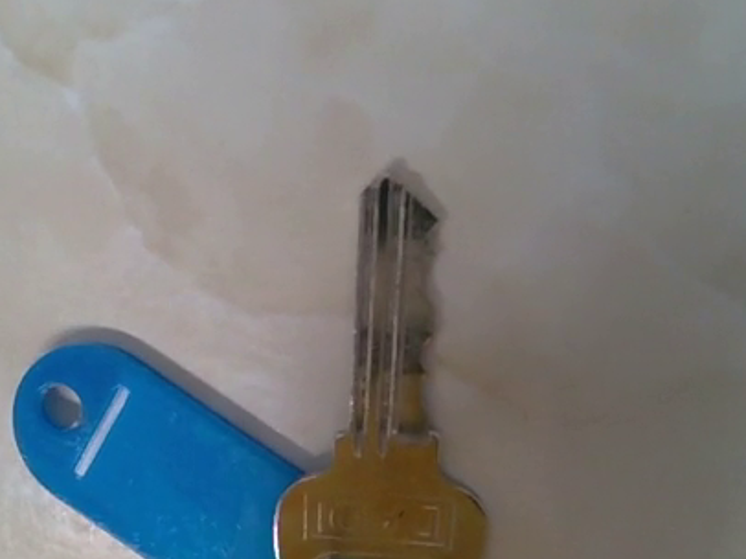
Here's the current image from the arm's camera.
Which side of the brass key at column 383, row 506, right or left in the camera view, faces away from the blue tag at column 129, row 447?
Right.

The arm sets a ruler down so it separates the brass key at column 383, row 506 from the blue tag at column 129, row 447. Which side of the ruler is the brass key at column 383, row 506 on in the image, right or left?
Right.

